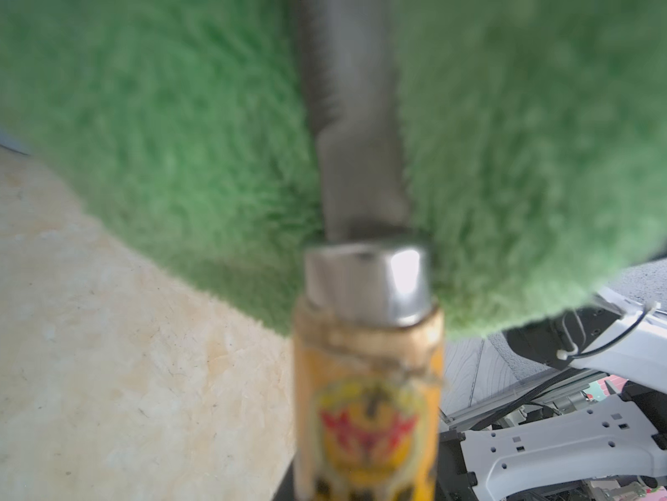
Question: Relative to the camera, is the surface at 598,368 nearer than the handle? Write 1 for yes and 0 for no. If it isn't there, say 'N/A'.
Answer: 0

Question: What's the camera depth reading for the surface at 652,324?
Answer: 209 mm

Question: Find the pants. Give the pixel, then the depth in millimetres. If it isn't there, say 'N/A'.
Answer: N/A

